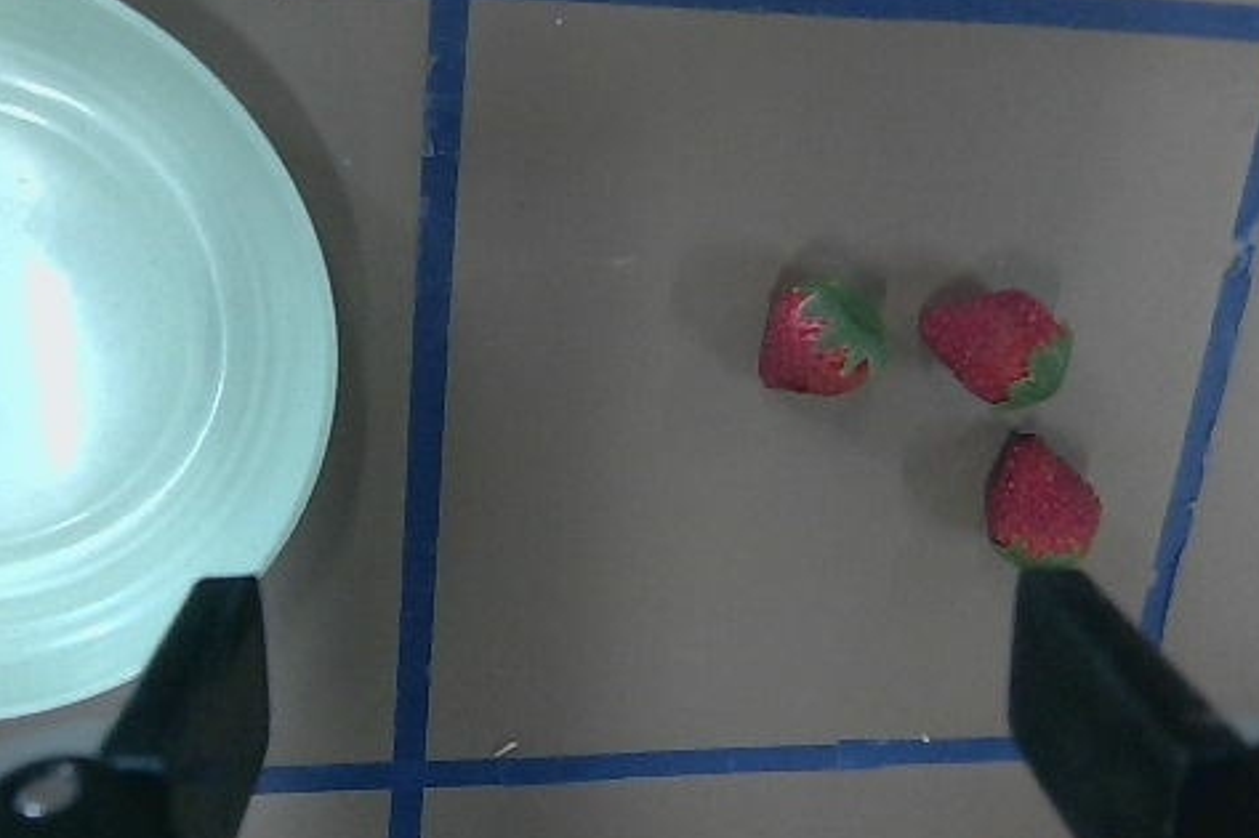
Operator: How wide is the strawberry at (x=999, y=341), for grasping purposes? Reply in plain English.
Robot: The strawberry at (x=999, y=341) measures 3.4 centimetres across.
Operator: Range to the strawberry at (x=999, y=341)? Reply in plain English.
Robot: The picture puts the strawberry at (x=999, y=341) at a depth of 33.3 centimetres.
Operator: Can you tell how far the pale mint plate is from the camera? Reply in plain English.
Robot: The pale mint plate sits 31.3 centimetres from the camera.
